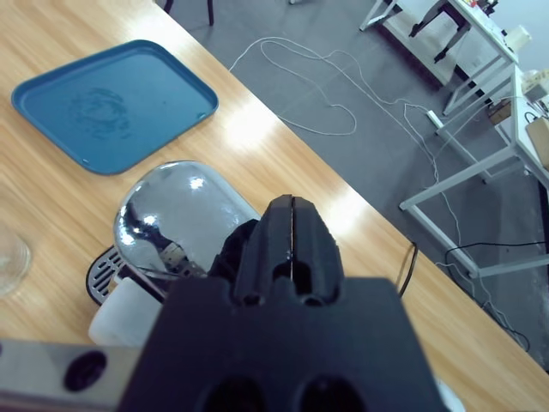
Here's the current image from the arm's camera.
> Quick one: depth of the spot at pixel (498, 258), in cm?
207.4
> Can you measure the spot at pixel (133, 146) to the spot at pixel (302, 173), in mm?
266
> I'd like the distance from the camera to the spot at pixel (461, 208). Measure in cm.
214.6
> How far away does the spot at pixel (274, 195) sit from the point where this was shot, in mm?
415
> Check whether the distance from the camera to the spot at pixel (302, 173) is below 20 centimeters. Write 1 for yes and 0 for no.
0
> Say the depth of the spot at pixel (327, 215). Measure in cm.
44.6
